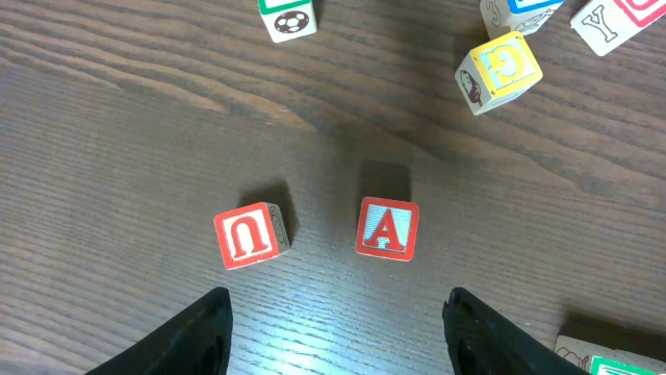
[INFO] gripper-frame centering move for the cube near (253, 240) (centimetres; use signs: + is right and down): -4, 3
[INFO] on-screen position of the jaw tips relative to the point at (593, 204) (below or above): below
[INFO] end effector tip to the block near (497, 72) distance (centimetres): 15
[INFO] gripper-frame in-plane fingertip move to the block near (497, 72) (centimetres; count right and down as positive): 9, -5
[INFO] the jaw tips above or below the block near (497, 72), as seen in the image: below
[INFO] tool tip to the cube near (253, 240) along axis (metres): 0.08
